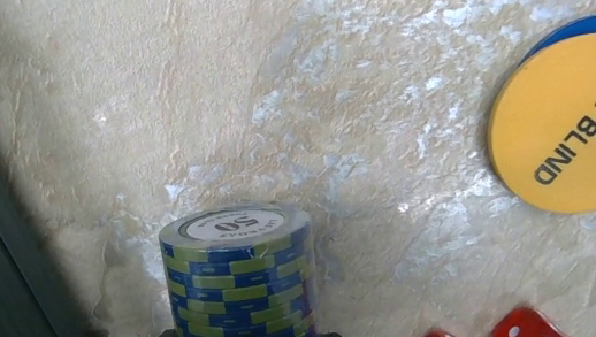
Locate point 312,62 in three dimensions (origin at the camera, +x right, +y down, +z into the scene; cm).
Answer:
(0.4, -2.9, 14.4)

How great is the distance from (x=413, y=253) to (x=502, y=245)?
0.088 feet

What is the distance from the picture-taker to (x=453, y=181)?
0.497 feet

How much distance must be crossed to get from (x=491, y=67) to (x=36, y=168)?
138 millimetres

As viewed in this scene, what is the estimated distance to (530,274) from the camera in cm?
15.8

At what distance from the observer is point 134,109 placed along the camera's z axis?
0.147 metres

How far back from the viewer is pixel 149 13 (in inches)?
5.56

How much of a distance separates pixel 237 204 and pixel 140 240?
0.034 meters

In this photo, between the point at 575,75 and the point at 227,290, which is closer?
the point at 227,290

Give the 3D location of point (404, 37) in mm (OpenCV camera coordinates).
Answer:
(29, -35, 143)

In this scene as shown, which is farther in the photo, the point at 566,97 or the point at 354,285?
the point at 354,285

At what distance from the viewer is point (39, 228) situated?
0.155 metres

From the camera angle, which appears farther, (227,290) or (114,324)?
(114,324)

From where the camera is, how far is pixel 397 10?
141 millimetres

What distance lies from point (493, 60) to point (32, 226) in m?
0.148

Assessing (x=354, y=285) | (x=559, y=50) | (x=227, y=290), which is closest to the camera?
(x=227, y=290)

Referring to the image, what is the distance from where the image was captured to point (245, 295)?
110mm

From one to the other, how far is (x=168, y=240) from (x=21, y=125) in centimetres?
6.9

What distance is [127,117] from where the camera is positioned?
5.81 inches

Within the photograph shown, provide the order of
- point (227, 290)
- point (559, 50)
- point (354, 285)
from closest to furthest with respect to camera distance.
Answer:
point (227, 290)
point (559, 50)
point (354, 285)

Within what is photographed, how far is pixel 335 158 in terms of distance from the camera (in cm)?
15.0

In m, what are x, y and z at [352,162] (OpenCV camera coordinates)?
(0.016, -0.001, 0.150)
